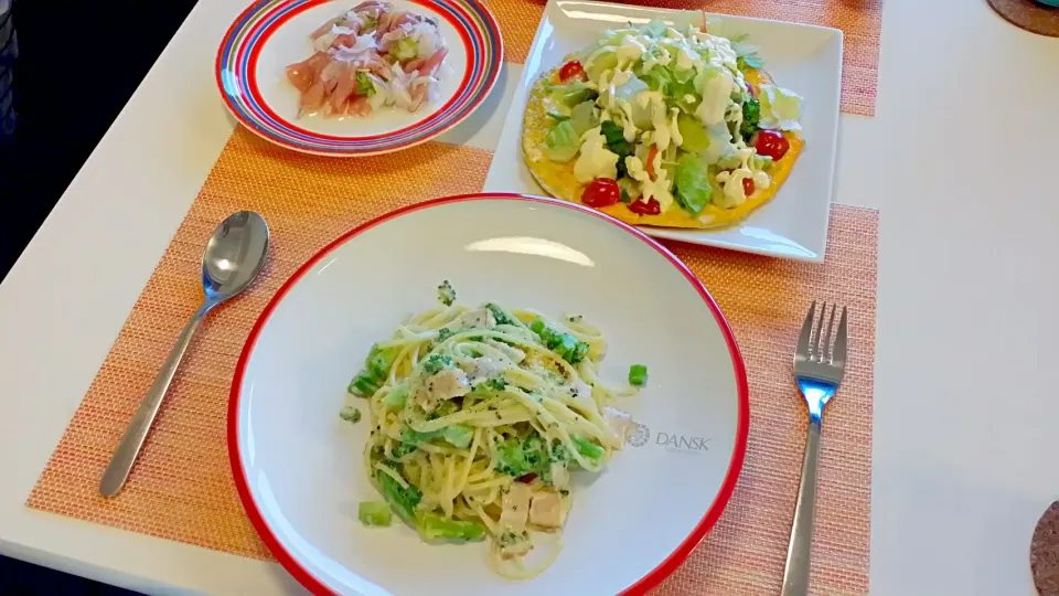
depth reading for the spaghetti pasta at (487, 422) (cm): 56.6
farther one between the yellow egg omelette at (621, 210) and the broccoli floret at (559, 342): yellow egg omelette
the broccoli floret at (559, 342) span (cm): 3.3
